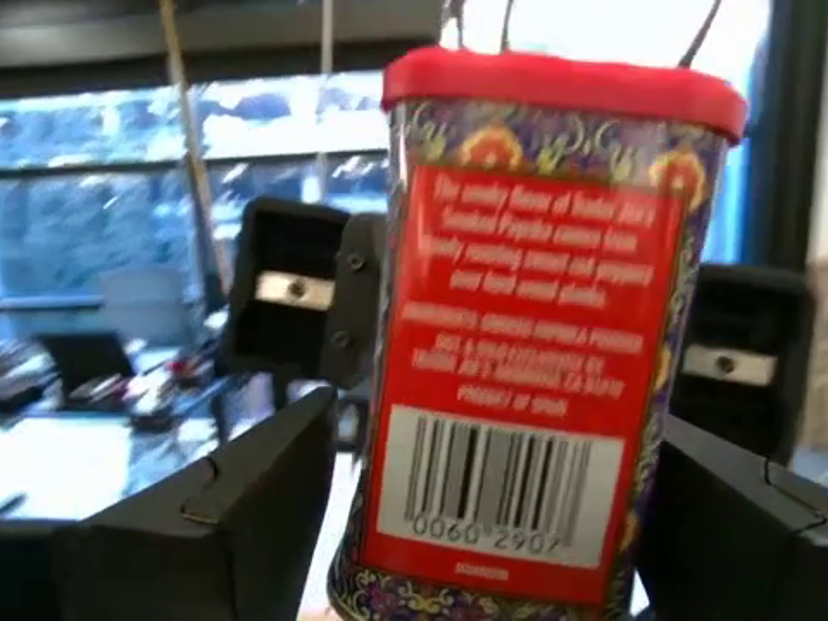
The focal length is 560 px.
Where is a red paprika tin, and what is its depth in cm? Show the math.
Location: (558, 154)
Endpoints: (380, 329), (671, 361)
Apparent size = √((671 − 380)² + (361 − 329)²) = 293 px
True size ≈ 3.8 cm
Distance from the camera = focal length × true size / apparent size = 560 × 3.8 / 293 = 7.3 cm
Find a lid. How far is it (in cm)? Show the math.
Location: (685, 95)
Endpoints: (385, 73), (745, 109)
Apparent size = √((745 − 385)² + (109 − 73)²) = 362 px
True size ≈ 4.5 cm
Distance from the camera = focal length × true size / apparent size = 560 × 4.5 / 362 = 7.0 cm
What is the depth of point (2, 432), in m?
3.598
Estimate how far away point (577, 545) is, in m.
0.074
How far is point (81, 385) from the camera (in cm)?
205.1
